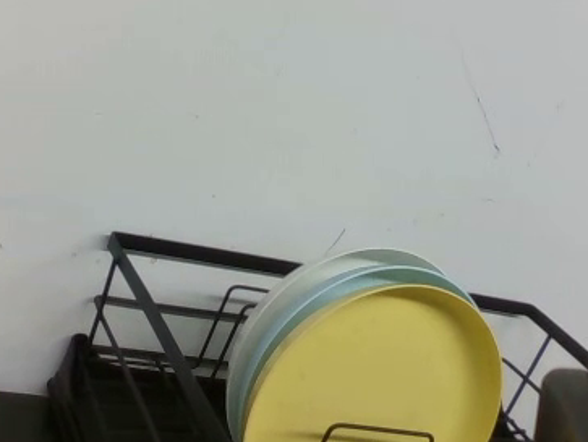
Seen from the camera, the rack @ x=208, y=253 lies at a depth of 0.743 m.
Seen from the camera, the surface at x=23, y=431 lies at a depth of 0.673 m.
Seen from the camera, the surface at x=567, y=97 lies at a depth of 0.810 m.
